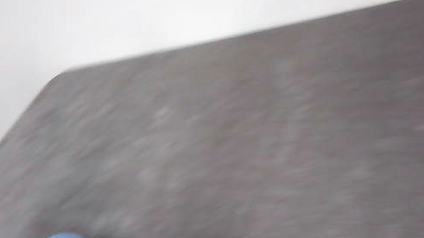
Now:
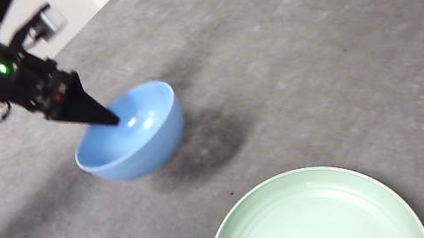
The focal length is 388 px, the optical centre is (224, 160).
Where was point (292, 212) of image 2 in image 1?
out of view
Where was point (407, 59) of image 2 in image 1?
[267, 140]
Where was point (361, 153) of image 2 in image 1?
[251, 230]
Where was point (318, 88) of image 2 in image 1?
[202, 181]
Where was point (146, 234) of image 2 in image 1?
out of view
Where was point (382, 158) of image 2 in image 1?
[269, 228]
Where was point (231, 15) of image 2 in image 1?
[114, 135]
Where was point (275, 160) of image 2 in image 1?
out of view
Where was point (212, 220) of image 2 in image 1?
out of view
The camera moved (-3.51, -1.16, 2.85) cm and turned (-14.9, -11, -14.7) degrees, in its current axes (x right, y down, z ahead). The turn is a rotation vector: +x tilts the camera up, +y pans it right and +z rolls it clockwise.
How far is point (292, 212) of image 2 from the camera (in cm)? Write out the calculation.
Match in image 1: out of view, so can't triangulate
Depth ≈ 40.4 cm
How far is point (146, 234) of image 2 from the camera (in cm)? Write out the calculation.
Match in image 1: out of view, so can't triangulate
Depth ≈ 46.3 cm
